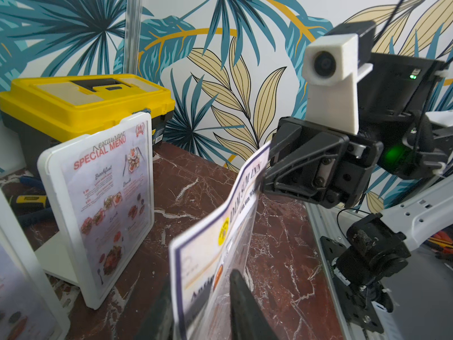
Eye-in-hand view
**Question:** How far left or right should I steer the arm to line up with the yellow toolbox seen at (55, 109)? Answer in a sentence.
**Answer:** Lining my fingers up with the yellow toolbox seen at (55, 109) takes a sideways move of 0.236 metres to the left.

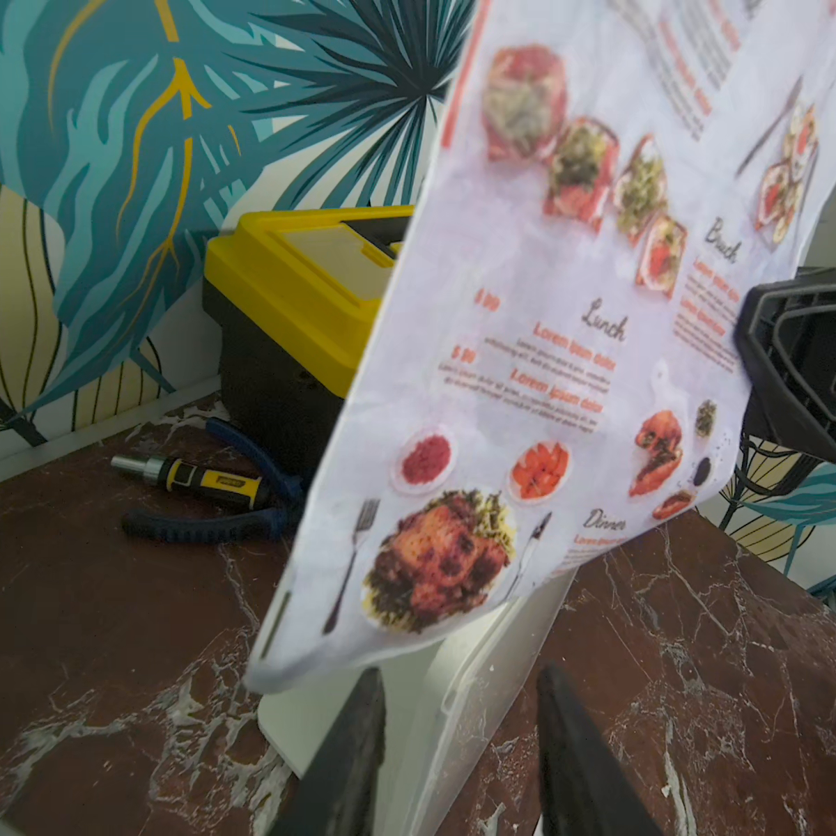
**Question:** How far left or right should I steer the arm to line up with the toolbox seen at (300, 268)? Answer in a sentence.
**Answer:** Lining my fingers up with the toolbox seen at (300, 268) takes a sideways move of 0.113 metres to the left.

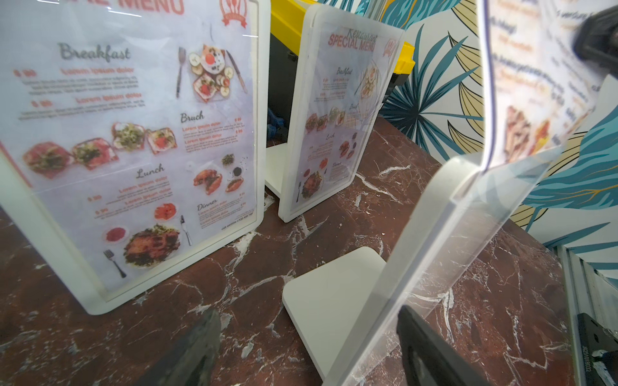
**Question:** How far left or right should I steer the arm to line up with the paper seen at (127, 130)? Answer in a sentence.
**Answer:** Lining my fingers up with the paper seen at (127, 130) takes a sideways move of 0.113 metres to the left.

